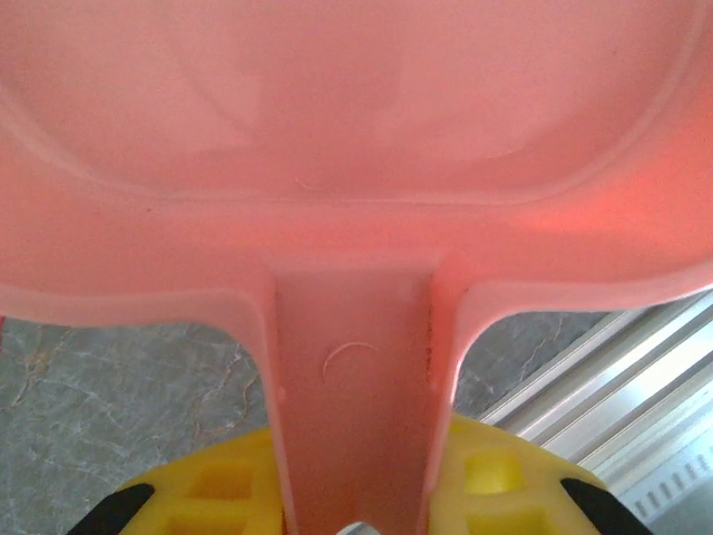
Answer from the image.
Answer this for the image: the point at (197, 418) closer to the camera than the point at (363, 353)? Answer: no
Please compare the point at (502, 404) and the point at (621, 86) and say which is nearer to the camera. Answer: the point at (621, 86)
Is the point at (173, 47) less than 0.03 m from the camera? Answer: no
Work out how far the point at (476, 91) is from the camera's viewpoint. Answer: 0.076 m
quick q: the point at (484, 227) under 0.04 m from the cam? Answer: no
